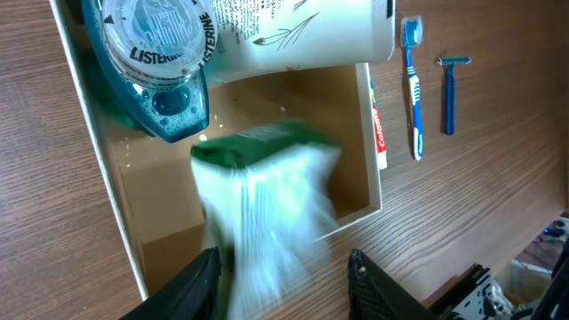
hmm, the blue mouthwash bottle at pixel column 156, row 53... left of my hand or right?
Answer:
left
How far forward until the jaws are level with the blue mouthwash bottle at pixel column 156, row 53?
Answer:
roughly 0.016 m
